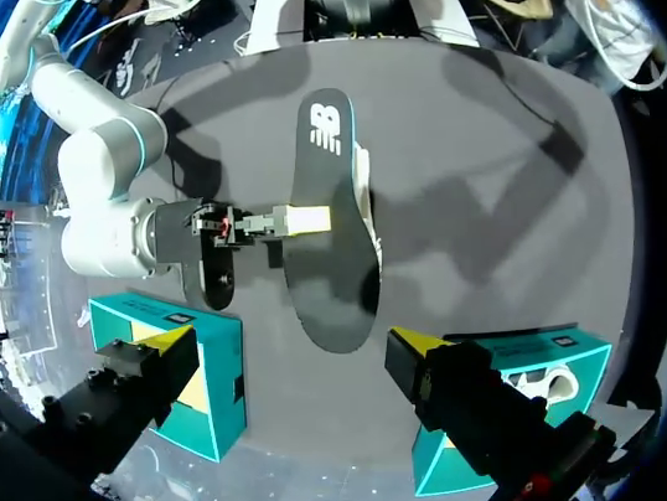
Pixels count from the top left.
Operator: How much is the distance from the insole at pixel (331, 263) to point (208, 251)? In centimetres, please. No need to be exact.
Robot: 12
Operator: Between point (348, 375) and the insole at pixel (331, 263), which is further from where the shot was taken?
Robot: point (348, 375)
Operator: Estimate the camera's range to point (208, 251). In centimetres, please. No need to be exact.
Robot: 23
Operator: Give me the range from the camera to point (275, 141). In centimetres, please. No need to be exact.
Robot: 47
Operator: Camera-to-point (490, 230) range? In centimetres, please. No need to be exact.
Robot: 42
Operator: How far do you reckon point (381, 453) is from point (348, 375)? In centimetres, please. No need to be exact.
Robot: 24
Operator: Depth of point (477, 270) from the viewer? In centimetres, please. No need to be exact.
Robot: 43
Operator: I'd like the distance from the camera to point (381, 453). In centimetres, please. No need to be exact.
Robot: 46
